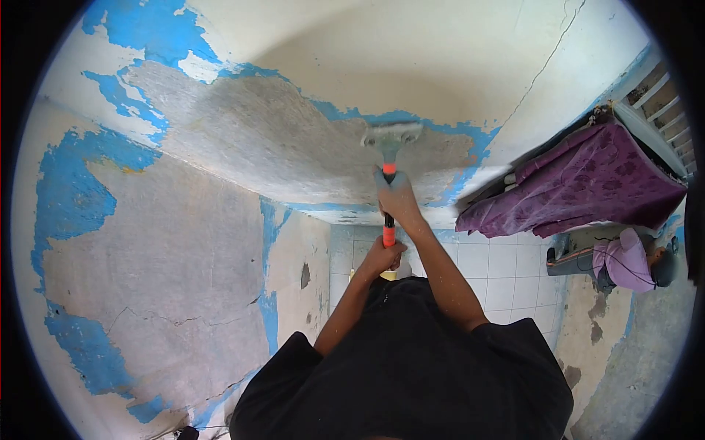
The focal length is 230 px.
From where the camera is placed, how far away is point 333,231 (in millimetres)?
1889

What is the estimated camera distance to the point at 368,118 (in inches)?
13.07

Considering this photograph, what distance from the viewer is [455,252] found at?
1.822 m

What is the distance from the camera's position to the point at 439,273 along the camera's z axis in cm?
37.6

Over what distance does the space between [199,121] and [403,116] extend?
14.19 inches

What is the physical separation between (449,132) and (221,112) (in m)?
0.393

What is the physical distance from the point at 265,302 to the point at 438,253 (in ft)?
2.836

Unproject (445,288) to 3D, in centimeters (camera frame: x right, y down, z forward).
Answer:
(15.7, 10.9, 37.5)

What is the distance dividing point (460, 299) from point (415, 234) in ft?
0.500

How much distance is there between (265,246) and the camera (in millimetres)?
978

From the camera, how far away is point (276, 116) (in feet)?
1.081

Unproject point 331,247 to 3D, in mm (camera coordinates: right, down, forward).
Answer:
(-230, 163, 1935)

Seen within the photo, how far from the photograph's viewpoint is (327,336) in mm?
430

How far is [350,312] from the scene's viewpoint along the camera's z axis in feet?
1.473

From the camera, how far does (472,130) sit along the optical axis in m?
0.321

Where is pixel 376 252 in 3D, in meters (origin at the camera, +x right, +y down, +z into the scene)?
(0.041, 0.052, 0.479)

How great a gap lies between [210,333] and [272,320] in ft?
1.389

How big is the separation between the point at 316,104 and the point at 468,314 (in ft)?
1.453
